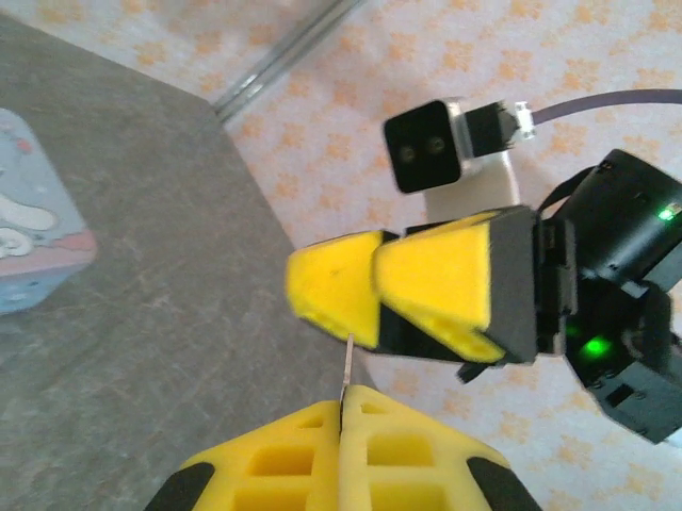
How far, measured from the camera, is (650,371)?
22.1cm

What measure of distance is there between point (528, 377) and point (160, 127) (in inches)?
26.90

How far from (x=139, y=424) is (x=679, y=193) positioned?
394 millimetres

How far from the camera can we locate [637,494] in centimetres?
62.8

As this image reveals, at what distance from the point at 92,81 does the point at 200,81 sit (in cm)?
24.1

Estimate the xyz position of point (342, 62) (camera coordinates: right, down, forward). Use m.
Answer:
(0.012, -0.348, 0.747)

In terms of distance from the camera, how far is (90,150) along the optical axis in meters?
0.459

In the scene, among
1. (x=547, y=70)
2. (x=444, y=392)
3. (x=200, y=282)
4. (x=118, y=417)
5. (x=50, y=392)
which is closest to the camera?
(x=50, y=392)

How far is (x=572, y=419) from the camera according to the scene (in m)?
0.650

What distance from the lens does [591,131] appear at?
620mm

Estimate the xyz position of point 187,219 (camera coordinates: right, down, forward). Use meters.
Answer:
(-0.191, -0.047, 0.538)

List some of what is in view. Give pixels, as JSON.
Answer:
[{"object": "key", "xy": [348, 367]}]

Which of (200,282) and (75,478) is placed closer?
(75,478)

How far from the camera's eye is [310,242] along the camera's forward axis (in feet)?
2.619

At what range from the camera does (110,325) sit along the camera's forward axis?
1.188 ft

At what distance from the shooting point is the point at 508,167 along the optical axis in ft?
0.673

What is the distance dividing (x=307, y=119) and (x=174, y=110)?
0.237 m

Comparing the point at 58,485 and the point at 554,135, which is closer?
the point at 58,485
